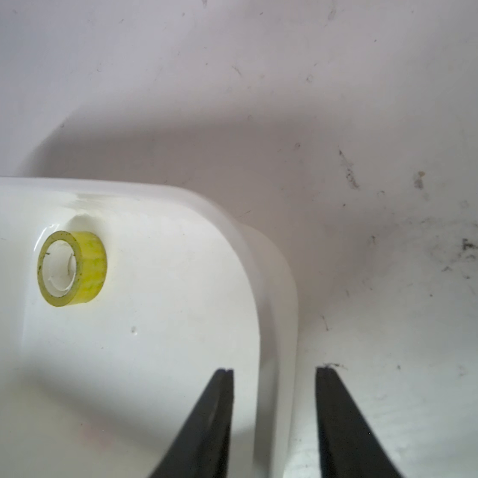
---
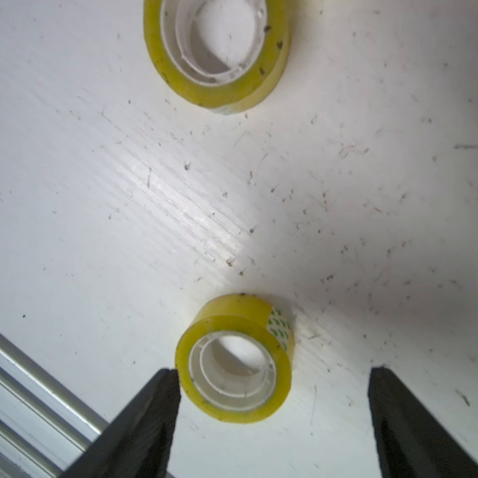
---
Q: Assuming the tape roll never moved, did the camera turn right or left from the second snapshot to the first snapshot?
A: right
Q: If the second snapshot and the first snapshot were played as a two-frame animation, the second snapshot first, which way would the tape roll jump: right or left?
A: left
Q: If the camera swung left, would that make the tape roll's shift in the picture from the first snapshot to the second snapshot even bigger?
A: yes
